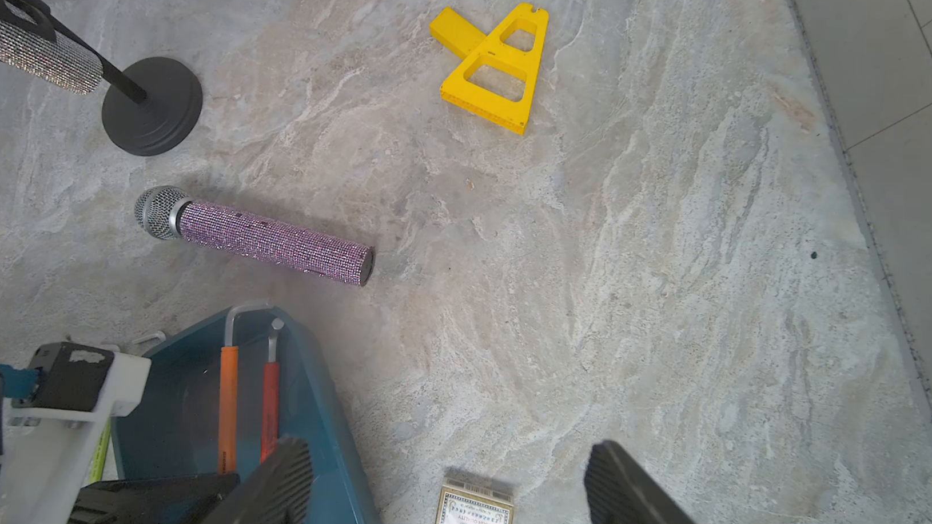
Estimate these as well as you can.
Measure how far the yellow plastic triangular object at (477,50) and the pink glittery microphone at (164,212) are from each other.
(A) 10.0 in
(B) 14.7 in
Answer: B
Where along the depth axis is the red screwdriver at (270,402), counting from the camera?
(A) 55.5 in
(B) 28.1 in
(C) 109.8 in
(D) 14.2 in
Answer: D
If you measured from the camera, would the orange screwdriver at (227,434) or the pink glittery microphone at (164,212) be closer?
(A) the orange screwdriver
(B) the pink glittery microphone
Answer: A
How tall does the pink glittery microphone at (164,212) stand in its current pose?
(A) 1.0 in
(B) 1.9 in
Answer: B
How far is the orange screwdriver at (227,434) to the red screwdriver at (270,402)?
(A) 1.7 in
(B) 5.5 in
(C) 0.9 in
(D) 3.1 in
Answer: A
